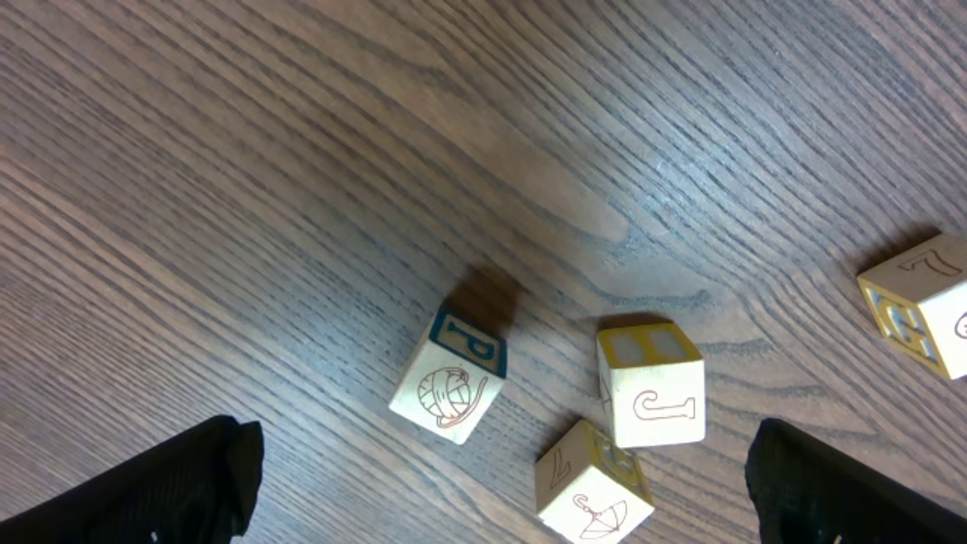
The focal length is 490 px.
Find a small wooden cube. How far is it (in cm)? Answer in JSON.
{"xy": [650, 357], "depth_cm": 16.1}
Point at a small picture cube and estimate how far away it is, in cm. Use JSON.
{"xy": [451, 383], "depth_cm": 16.2}
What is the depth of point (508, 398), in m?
0.20
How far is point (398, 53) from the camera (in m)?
0.16
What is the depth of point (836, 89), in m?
0.16
